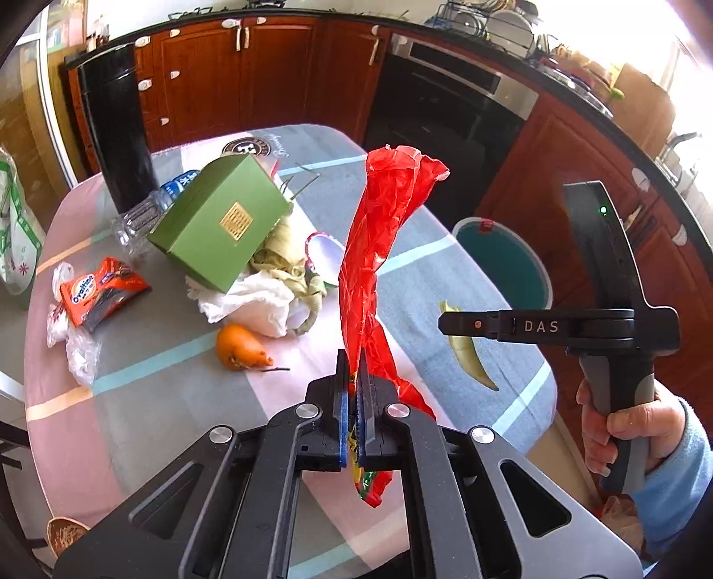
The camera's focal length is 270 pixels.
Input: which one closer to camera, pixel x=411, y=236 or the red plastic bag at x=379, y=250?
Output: the red plastic bag at x=379, y=250
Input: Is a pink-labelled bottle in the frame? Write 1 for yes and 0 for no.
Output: 0
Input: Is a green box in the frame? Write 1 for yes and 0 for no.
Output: 1
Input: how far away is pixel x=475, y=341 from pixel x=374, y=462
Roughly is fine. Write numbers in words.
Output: twenty-three centimetres
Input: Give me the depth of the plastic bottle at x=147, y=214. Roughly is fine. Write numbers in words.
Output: twenty-one centimetres
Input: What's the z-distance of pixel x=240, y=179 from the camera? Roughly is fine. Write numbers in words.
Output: eighteen centimetres
